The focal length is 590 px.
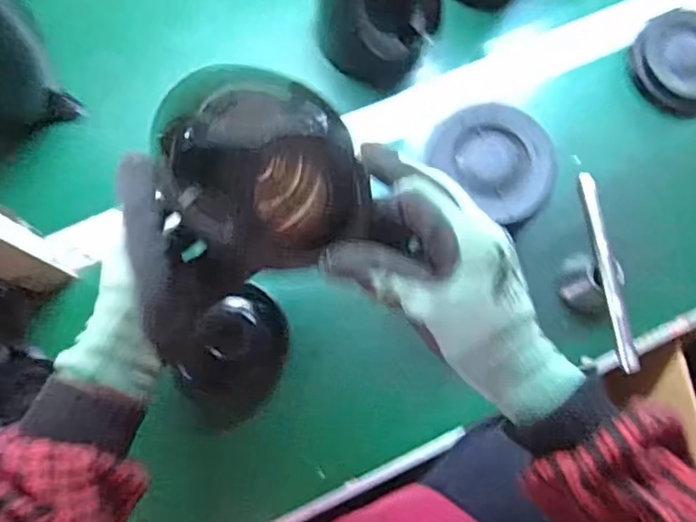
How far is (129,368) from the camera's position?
0.369 meters

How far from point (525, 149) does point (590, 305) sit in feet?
0.656

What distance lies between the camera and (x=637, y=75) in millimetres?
720

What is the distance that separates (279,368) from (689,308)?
1.564 feet

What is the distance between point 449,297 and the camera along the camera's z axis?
12.52 inches

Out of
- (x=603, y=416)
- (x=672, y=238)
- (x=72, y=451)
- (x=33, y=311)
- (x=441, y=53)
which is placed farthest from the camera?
(x=441, y=53)

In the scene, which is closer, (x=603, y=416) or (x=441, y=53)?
(x=603, y=416)

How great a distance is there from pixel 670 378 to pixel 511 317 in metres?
0.480

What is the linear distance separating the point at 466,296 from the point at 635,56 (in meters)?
0.554

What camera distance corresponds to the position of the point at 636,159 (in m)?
0.720

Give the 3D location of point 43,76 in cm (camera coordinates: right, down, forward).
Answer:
(-29.9, -17.7, 62.7)

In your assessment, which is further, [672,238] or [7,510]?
[672,238]

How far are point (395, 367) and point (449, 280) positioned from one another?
355 millimetres

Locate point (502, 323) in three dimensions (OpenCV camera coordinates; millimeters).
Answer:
(83, 35, 311)

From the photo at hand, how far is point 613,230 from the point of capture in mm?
717

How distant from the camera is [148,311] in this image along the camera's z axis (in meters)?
0.386

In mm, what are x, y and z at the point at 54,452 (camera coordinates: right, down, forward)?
(-166, 110, 332)

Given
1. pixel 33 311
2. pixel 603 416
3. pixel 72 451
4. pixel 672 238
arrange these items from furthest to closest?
pixel 672 238
pixel 33 311
pixel 72 451
pixel 603 416

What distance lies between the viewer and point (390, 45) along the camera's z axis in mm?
647

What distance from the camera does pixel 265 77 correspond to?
414 millimetres

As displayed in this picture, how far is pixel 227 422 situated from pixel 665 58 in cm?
65.2

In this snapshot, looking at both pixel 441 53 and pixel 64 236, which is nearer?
pixel 64 236

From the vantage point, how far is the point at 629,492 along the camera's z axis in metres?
0.288
